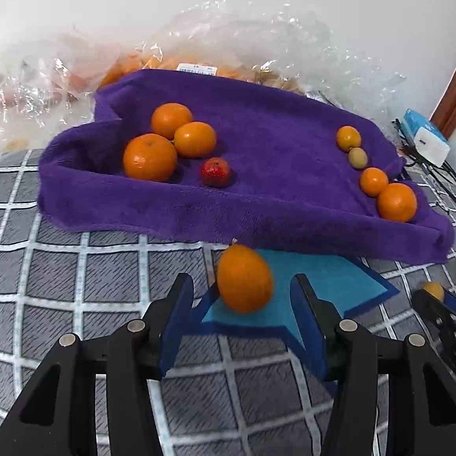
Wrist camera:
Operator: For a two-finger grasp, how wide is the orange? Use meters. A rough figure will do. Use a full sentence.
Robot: To fit around the orange, the fingers should spread 0.04 metres.
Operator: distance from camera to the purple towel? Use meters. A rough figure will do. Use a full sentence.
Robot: The purple towel appears at a camera distance of 0.22 metres.
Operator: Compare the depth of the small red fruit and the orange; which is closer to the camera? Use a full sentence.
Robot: In the depth comparison of the small red fruit and the orange, the closer one is the orange.
